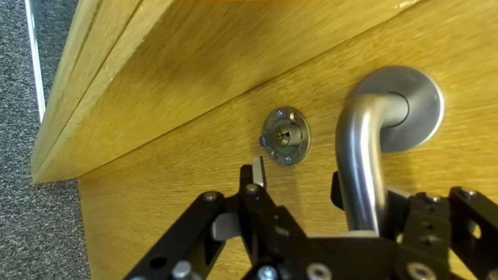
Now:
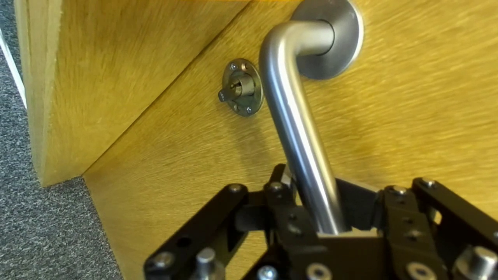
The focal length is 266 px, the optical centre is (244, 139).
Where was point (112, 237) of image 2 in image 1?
[92, 249]
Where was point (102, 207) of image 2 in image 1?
[90, 216]
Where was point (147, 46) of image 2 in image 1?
[202, 79]
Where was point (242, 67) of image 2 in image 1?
[291, 116]
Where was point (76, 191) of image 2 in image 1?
[67, 194]
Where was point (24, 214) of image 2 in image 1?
[8, 208]
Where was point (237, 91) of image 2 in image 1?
[284, 141]
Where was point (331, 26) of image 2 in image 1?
[407, 101]
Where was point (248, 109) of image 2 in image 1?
[287, 158]
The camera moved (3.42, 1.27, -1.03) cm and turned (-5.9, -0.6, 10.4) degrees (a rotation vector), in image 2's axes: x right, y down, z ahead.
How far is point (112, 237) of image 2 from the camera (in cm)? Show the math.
Match in image 1: (92, 249)
Lens distortion: small
Without the rotation = (92, 249) rotated by (5.9, 0.6, -10.4) degrees = (121, 242)
Parallax in x = 121 − 112 = 9 px, too small to triangulate
Estimated depth ≈ 85.2 cm
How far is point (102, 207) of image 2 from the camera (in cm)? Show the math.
Match in image 1: (90, 216)
Lens distortion: small
Without the rotation = (90, 216) rotated by (5.9, 0.6, -10.4) degrees = (111, 212)
Parallax in x = 111 − 102 = 9 px, too small to triangulate
Estimated depth ≈ 83.9 cm
